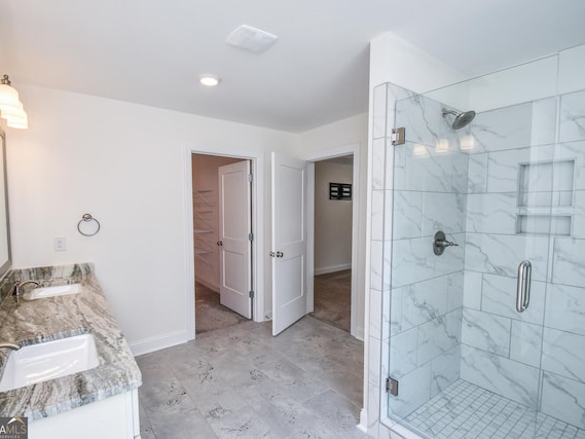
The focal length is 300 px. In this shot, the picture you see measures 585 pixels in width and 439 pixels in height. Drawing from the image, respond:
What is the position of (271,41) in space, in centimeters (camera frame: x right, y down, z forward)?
(-11, -99, 169)

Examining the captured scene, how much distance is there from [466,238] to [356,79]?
144 cm

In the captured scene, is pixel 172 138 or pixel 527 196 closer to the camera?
pixel 527 196

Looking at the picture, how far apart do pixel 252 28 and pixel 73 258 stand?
7.41ft

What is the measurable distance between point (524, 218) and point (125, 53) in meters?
2.74

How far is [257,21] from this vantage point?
1.52m

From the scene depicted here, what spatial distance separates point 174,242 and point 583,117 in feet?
10.5

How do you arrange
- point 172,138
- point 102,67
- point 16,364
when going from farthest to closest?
point 172,138 > point 102,67 > point 16,364

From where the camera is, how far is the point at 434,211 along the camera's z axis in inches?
81.2

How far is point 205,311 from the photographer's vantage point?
13.0ft

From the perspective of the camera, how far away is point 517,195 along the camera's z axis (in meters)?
2.07

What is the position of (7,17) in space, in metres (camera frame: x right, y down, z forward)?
(-1.37, -0.97, 1.46)

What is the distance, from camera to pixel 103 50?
179cm

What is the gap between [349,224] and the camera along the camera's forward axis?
6.48 metres

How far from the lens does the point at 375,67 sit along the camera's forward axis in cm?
173

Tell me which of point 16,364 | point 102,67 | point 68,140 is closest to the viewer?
point 16,364

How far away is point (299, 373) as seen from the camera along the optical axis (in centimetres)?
252

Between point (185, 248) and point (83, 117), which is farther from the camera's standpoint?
point (185, 248)

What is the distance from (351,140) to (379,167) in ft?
5.27

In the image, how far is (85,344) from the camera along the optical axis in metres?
1.43

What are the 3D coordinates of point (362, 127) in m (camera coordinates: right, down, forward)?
(0.71, -0.93, 3.12)

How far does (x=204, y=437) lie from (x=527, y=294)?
7.25 ft

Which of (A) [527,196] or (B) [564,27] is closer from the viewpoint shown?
(B) [564,27]
